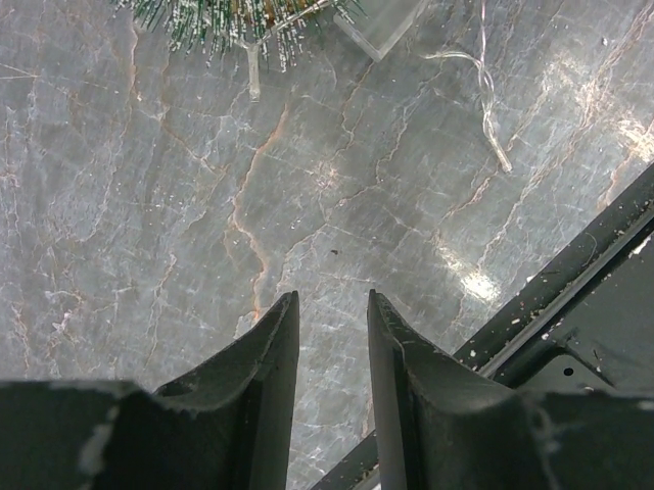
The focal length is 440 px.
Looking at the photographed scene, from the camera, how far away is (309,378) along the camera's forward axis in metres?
0.314

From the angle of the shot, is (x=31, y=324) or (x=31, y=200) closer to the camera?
(x=31, y=200)

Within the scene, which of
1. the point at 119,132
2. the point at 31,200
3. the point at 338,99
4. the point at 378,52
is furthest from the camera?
the point at 31,200

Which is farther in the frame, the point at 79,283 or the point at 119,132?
the point at 79,283

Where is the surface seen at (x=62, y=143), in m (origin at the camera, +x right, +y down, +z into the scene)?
(-0.166, -0.064, 0.281)

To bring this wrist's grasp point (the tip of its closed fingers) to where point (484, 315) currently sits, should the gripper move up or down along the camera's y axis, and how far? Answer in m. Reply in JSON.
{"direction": "down", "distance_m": 0.027}

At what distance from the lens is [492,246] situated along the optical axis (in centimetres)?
27.0

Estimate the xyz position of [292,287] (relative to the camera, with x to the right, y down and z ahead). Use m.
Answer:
(-0.022, 0.028, 0.294)

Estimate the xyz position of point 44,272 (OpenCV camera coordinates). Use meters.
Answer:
(-0.197, 0.019, 0.312)

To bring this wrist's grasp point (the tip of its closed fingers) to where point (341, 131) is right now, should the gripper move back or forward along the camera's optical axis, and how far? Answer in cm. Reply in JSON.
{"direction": "forward", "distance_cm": 11.0}

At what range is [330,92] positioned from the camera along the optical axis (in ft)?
0.831

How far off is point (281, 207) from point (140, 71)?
114mm

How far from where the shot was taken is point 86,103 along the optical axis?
272mm

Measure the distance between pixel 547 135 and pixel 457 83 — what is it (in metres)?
0.059

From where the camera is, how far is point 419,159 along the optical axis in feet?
0.849

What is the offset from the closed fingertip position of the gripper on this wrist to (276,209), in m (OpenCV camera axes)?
(-0.034, -0.041, 0.129)

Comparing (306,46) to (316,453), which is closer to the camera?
(306,46)

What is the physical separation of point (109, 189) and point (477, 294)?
246 millimetres

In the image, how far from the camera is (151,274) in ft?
0.993

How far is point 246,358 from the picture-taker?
9.0 cm

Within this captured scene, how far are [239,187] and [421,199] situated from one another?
0.368 feet

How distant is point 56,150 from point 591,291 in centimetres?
34.8

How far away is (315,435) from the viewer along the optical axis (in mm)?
329

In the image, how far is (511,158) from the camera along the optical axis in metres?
0.253

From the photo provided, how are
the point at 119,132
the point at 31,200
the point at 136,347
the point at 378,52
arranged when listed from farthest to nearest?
the point at 136,347 > the point at 31,200 > the point at 119,132 > the point at 378,52

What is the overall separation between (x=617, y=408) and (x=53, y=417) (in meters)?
0.041

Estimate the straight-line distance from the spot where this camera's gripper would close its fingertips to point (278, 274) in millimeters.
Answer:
146
